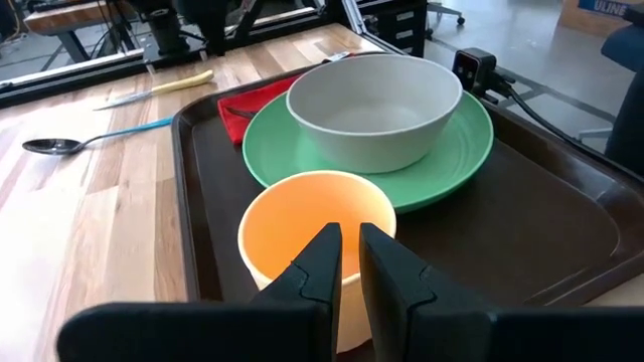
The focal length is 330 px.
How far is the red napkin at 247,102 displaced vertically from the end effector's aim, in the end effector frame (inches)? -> 0.2 inches up.
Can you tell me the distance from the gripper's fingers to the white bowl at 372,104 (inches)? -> 12.8 inches.
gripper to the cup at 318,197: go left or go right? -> Left.
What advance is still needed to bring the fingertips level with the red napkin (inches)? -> 15.6 inches.
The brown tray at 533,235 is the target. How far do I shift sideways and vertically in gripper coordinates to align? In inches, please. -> 6.3 inches to the right and 2.9 inches down.
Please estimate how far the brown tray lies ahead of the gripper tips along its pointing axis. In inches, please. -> 5.3 inches.
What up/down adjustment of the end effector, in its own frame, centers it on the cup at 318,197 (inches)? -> 1.1 inches down.
